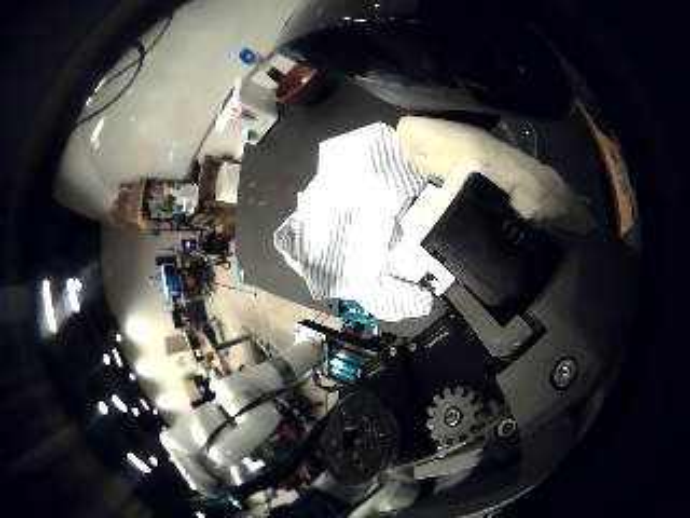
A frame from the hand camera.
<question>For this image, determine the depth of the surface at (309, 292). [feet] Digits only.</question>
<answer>1.3</answer>
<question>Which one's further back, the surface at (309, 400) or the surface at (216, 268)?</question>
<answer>surface at (216, 268)</answer>
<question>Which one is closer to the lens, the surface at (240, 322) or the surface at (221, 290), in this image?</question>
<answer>surface at (240, 322)</answer>
